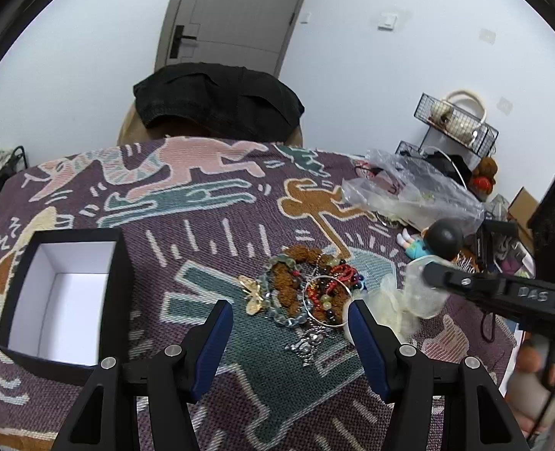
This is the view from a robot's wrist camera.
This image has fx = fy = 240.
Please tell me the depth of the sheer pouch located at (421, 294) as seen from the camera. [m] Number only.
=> 0.159
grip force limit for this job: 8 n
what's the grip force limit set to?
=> it's set to 8 n.
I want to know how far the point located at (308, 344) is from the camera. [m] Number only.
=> 0.183
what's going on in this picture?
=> a pile of colourful beaded jewellery sits on a table with a patterned cloth, with an open box on the left, a gripper reaching in from the front and a chair and more clutter behind.
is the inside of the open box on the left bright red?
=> no, the inside of that box is white.
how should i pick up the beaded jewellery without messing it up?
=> lift one strand at a time and go slowly so the beads don't snag or tangle.
